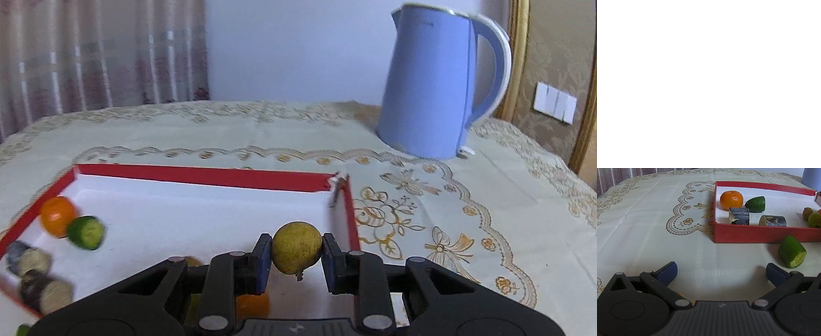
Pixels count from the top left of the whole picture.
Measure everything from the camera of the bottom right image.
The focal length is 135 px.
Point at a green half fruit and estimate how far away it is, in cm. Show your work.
Position in the image: (756, 204)
Edge pixels: (745, 207), (765, 203)
Size in pixels = sqrt((765 - 745)**2 + (207 - 203)**2) = 20 px
Actual size ~ 3.9 cm
Distance from the camera = focal length * actual size / size in pixels = 135 * 3.9 / 20 = 26.3 cm
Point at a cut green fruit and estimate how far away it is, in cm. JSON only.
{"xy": [792, 252], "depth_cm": 14.6}
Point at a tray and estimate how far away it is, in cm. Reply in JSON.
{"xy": [780, 235], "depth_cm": 17.7}
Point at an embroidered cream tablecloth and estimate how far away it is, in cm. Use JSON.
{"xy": [644, 225], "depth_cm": 21.8}
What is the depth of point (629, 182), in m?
0.460
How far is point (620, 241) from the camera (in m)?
0.178
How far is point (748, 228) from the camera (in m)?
0.169
